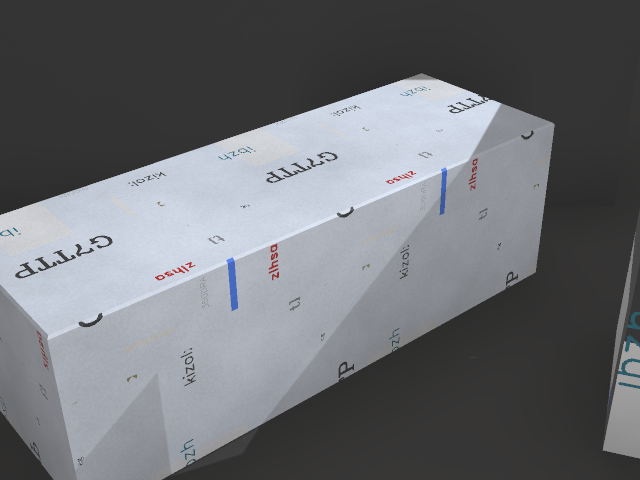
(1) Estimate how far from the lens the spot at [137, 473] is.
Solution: approximately 27.4 cm
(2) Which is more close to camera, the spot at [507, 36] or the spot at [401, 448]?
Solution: the spot at [401, 448]
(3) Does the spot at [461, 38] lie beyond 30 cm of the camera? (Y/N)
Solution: Y
